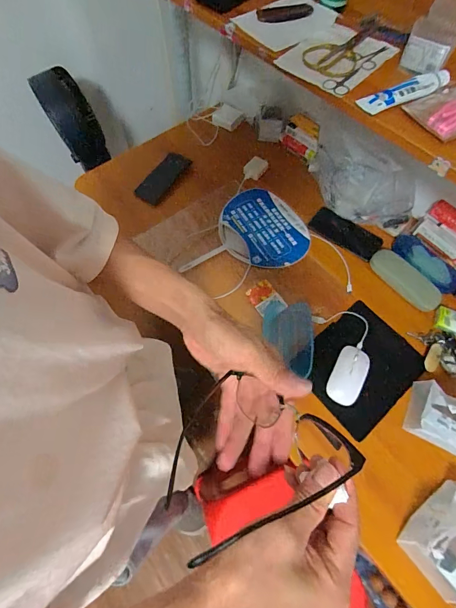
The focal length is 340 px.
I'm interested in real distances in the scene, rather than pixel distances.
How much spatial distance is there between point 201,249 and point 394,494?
1.895ft

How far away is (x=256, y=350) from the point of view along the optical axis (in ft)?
1.027

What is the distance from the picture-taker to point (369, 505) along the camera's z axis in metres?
0.604

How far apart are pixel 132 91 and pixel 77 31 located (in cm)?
24.3

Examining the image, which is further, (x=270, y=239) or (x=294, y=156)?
(x=294, y=156)

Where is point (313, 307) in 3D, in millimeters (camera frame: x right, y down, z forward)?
(178, -6, 715)

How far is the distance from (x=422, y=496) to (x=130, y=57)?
1360 mm

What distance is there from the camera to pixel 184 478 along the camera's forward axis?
19.97 inches

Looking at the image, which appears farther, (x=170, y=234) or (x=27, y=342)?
(x=170, y=234)

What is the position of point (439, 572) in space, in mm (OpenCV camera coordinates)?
(290, 354, 524)

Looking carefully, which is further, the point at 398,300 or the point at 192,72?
the point at 192,72

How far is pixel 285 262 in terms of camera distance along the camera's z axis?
0.760m

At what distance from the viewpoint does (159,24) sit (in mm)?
841

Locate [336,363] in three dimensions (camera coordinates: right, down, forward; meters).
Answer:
(0.204, 0.098, 0.661)

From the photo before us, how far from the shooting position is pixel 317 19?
53.3 centimetres

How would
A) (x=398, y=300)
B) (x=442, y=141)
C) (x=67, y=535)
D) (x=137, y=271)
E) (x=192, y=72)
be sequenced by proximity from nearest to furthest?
(x=67, y=535) → (x=137, y=271) → (x=442, y=141) → (x=398, y=300) → (x=192, y=72)

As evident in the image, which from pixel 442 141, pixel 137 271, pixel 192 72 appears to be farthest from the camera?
pixel 192 72

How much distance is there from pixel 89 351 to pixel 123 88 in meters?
1.226

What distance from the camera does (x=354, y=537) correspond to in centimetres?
27.8

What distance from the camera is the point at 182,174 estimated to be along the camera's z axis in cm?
89.4

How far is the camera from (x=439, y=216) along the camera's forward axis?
28.27 inches

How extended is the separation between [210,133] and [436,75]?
0.633 meters

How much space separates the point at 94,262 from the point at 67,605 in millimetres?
353
